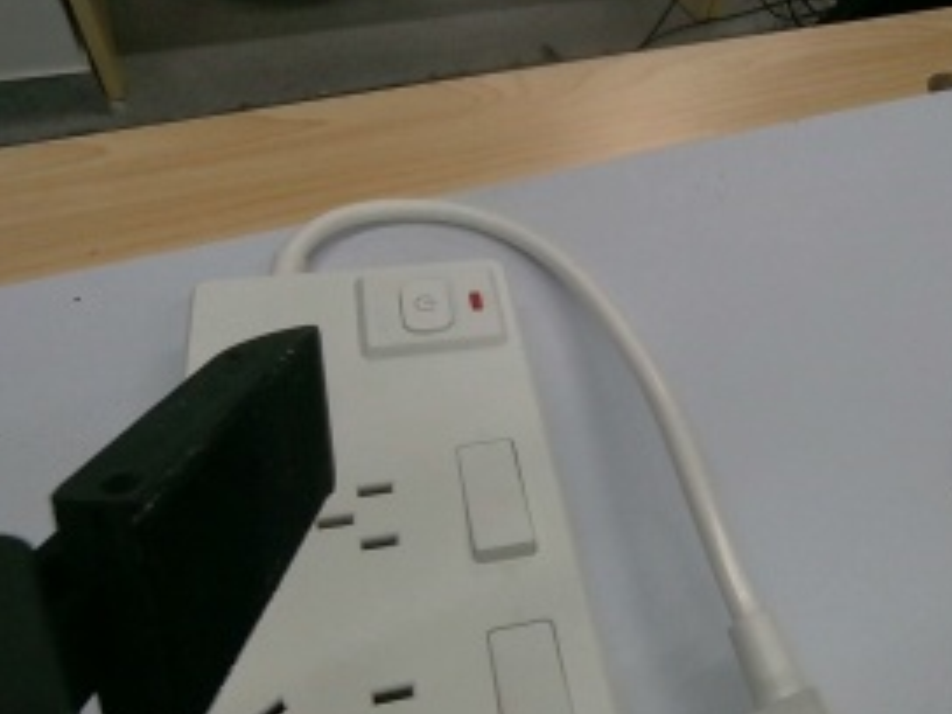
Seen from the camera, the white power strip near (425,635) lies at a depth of 15.4 cm.
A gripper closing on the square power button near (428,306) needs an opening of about 3.7 cm.
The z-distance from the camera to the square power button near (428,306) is 20.7 cm.
